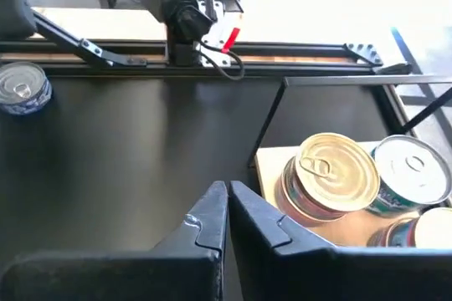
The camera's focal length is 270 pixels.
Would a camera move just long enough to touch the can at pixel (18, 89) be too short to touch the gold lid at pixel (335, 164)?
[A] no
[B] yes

A

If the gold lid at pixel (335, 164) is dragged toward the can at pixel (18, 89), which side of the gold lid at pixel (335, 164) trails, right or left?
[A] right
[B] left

A

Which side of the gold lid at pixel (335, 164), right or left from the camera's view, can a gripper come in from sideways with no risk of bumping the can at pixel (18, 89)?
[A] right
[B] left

A

